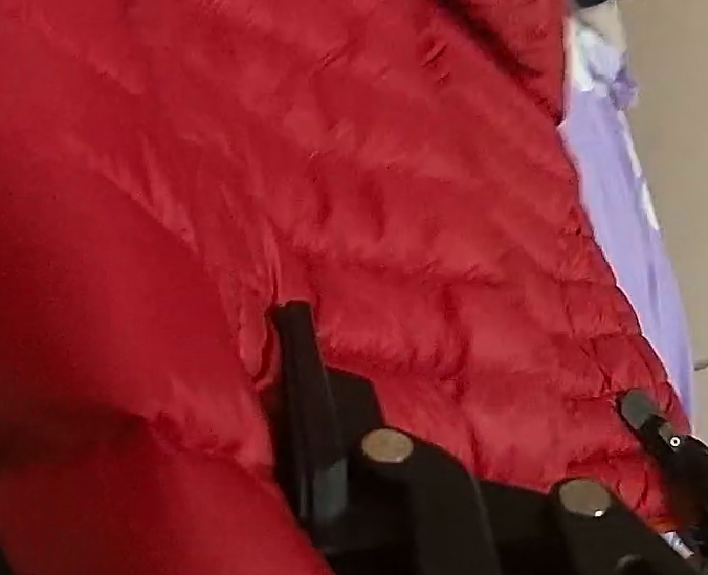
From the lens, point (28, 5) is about 0.101 meters away.
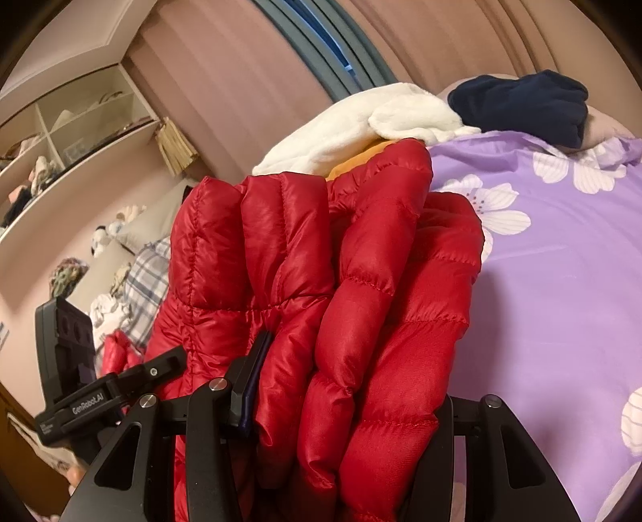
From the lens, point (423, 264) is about 0.089 meters away.
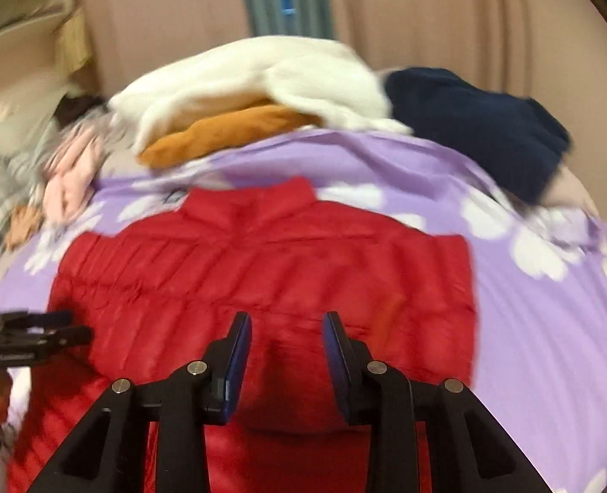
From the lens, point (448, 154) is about 0.304 meters away.
